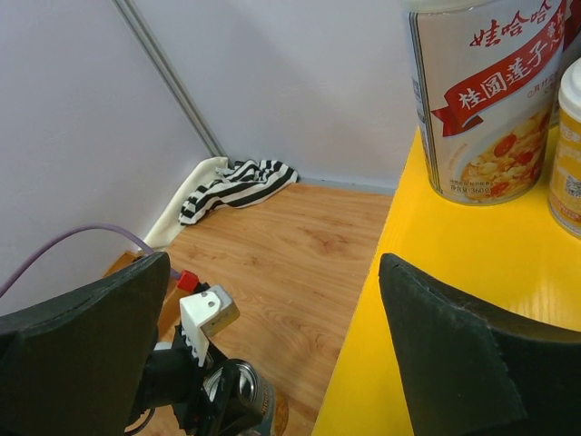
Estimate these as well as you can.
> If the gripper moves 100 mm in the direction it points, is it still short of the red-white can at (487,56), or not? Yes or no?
No.
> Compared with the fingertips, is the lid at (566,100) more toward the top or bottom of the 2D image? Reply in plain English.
The lid at (566,100) is closer to the top edge than the fingertips.
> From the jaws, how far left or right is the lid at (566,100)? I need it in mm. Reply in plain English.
Just about 118 mm right.
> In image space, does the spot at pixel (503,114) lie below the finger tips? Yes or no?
No.
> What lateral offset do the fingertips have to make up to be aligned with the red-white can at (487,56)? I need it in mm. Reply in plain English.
Looks like 91 mm right.
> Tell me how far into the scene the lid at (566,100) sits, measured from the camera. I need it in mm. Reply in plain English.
Roughly 141 mm from the viewpoint.
